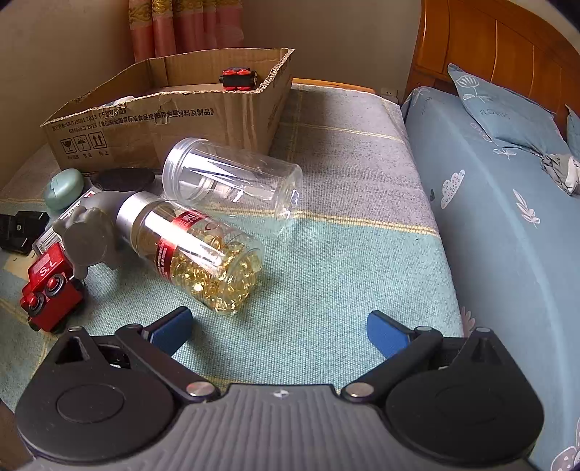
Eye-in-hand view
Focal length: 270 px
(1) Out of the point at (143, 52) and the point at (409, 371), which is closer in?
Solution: The point at (409, 371).
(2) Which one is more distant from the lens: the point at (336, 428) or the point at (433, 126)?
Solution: The point at (433, 126).
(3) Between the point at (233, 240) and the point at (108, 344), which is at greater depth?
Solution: The point at (233, 240).
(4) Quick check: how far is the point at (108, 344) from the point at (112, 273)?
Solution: 4.3 inches.
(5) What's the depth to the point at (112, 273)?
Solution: 6.6 inches.
